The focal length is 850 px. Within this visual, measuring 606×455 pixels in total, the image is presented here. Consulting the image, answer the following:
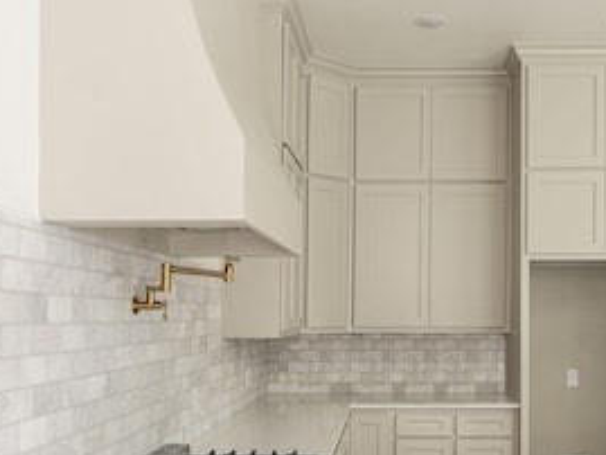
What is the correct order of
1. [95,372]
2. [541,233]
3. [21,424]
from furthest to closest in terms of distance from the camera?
1. [541,233]
2. [95,372]
3. [21,424]

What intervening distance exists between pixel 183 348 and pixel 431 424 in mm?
1966

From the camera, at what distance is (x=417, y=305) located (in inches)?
198

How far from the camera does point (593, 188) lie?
4575mm

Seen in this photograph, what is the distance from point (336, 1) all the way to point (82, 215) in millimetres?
2423

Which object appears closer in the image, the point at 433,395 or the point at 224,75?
the point at 224,75

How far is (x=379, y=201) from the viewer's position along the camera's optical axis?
5.10 meters

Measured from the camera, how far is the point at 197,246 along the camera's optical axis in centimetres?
286

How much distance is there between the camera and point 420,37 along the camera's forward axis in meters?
4.52

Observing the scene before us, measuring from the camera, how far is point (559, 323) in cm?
537

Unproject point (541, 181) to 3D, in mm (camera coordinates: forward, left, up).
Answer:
(4624, -1330, 259)

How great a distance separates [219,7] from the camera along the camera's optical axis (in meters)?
2.29

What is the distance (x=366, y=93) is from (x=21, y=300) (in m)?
3.55

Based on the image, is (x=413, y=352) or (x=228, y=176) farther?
(x=413, y=352)

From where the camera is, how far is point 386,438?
4717 mm

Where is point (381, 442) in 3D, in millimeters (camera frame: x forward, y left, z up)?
(4718, -448, -1221)

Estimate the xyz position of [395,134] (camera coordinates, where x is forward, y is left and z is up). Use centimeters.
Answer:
(512, -56, 56)

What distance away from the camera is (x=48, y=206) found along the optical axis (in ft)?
6.50

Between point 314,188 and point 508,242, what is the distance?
46.9 inches

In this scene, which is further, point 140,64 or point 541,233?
point 541,233

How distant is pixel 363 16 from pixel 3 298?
113 inches

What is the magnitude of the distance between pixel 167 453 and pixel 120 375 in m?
0.39

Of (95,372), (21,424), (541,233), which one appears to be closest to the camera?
(21,424)
